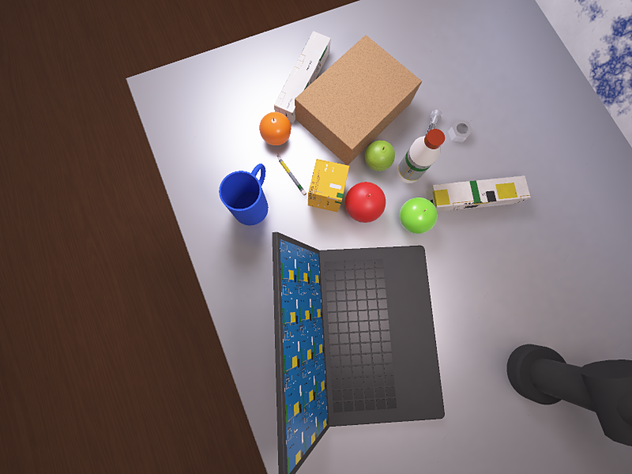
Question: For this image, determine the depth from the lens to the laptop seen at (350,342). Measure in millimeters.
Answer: 584

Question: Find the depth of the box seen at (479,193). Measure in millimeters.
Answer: 622

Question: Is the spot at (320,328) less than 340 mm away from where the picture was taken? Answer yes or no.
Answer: no

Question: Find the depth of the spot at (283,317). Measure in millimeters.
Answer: 427

